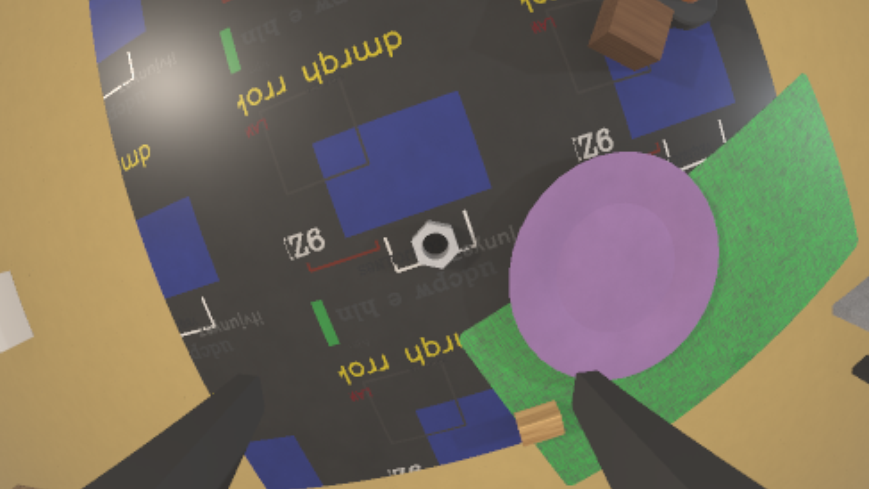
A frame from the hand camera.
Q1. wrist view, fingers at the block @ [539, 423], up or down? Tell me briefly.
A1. It has to go down to point at the block @ [539, 423].

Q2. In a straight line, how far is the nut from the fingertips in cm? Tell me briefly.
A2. 27.8 cm away.

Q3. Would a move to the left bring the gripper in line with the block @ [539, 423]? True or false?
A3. false

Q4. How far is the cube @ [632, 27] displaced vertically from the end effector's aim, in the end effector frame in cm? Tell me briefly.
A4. Estimate: 18.6 cm up.

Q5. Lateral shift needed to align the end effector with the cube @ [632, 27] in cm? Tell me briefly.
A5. My estimate is 19.0 cm right.

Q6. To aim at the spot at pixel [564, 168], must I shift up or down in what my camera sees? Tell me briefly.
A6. Needs to go up.

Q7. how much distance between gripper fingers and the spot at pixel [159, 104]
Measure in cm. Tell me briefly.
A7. Something like 44.0 cm.

